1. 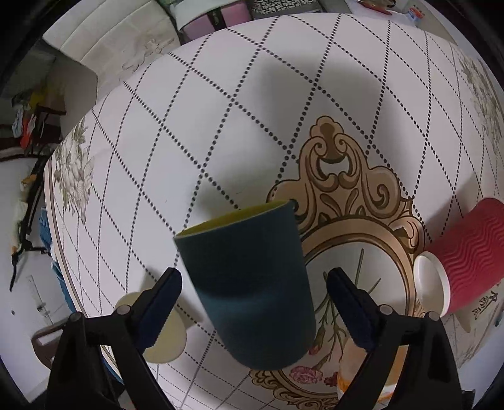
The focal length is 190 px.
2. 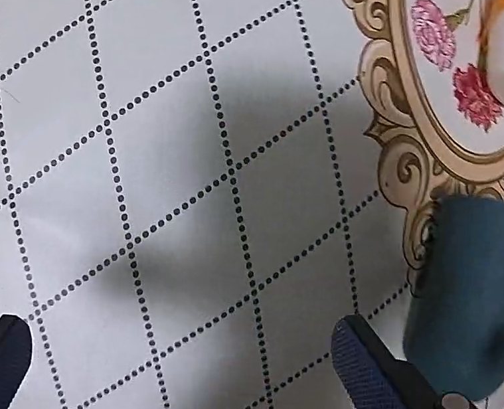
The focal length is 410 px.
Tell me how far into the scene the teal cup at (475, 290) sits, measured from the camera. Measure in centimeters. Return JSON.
{"answer_cm": 18.9}

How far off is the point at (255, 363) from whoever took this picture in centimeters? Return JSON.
{"answer_cm": 21.2}

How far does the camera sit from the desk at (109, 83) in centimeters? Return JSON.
{"answer_cm": 19.2}

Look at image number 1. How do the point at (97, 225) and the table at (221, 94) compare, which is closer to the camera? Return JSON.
{"answer": "table at (221, 94)"}

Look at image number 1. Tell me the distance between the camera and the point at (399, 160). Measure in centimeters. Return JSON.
{"answer_cm": 12.0}

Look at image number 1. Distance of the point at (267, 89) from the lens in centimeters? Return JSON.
{"answer_cm": 12.8}

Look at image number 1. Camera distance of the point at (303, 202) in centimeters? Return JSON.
{"answer_cm": 13.7}

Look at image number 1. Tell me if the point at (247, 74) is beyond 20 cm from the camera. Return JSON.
{"answer": false}

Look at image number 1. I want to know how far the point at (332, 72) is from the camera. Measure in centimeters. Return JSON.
{"answer_cm": 11.8}

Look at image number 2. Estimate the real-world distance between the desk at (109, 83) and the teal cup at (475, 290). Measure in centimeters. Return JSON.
{"answer_cm": 21.8}

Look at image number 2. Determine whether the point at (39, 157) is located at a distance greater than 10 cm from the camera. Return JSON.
{"answer": true}

